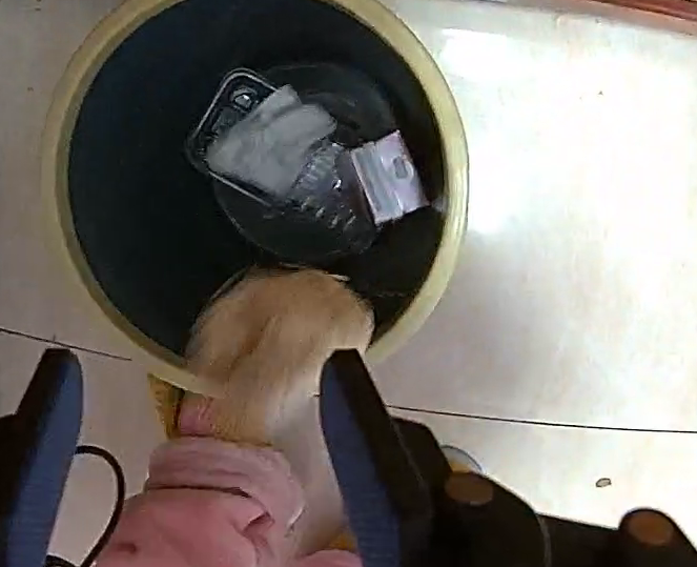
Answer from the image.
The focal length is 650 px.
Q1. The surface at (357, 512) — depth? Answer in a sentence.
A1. The camera sees the surface at (357, 512) at a depth of 0.103 m.

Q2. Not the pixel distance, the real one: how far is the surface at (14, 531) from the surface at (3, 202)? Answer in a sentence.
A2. The Euclidean distance from the surface at (14, 531) to the surface at (3, 202) measures 0.618 m.

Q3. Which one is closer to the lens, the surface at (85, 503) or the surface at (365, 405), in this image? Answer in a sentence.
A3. Out of the surface at (85, 503) and the surface at (365, 405), closest to the camera is the surface at (365, 405).

